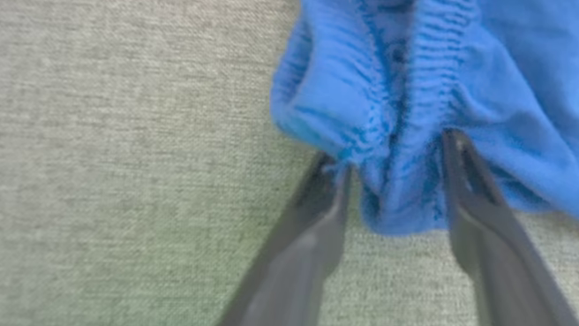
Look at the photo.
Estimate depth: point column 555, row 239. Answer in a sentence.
Point column 555, row 239 sits 0.118 m from the camera.

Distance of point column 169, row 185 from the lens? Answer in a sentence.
From the viewpoint of this photo, point column 169, row 185 is 0.117 m away.

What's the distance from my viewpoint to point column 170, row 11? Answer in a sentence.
Measured from the camera, point column 170, row 11 is 0.123 m away.

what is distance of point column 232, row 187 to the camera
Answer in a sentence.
The estimated depth of point column 232, row 187 from the camera is 0.118 m.

